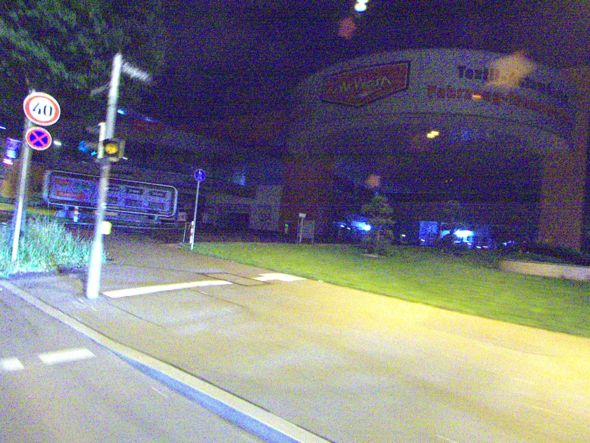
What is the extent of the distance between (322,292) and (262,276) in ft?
6.91

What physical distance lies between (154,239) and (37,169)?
43.5 m

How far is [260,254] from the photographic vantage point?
43.6ft

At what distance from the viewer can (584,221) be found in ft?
132

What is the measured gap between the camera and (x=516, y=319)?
7.05 metres

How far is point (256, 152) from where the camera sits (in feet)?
184

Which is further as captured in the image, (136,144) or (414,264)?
(136,144)

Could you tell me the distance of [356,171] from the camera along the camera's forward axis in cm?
5242

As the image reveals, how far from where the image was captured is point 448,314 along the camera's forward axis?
23.6 ft

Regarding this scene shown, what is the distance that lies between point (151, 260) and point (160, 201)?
17.3m

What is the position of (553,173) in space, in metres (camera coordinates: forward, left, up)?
(34.36, -24.76, 4.39)

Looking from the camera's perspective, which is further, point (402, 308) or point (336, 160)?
point (336, 160)

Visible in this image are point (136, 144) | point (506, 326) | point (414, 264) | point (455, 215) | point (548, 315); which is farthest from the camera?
point (136, 144)

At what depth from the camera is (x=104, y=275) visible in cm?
767

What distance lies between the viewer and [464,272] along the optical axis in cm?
1102

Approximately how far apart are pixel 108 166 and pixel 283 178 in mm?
56295

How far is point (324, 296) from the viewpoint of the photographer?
7695mm

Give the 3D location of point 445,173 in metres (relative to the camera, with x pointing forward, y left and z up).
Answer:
(47.90, -19.92, 6.14)

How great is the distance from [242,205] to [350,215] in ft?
59.7

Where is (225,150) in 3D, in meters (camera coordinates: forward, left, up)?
(51.64, 9.70, 9.53)

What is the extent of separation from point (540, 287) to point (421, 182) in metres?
49.0

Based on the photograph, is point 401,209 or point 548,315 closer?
point 548,315

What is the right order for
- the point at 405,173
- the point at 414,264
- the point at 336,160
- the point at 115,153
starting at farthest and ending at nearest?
the point at 405,173, the point at 336,160, the point at 414,264, the point at 115,153
